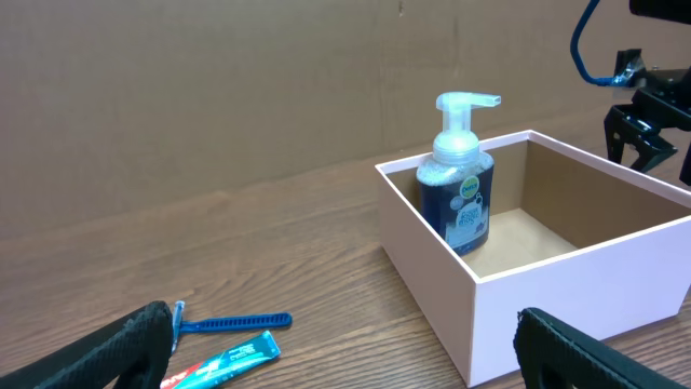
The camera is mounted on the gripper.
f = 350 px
<question>Cropping in from just one edge, from which edge, top or bottom, would the toothpaste survive longer than the bottle at (455, 172)?
(A) top (B) bottom</question>
<answer>(A) top</answer>
<question>To increase the gap between the bottle at (455, 172) and the toothpaste by moving only the bottle at (455, 172), do I sweep it right or left in the image?
(A) left (B) right</question>
<answer>(B) right</answer>
<question>If the robot shifts sideways to the camera's left, does it go toward or away from the bottle at (455, 172)?
(A) away from (B) toward</question>
<answer>(A) away from</answer>
<question>If you swept your gaze across the photo from one side edge to the other, which edge, left or right, should you start from to reach the box at (584, 257) as late as possible?
(A) right (B) left</question>
<answer>(B) left</answer>
<question>A puck slides from the box at (584, 257) horizontally toward the left border of the image. Will it go over the image's central vertical line?
(A) no (B) yes</question>
<answer>(B) yes</answer>
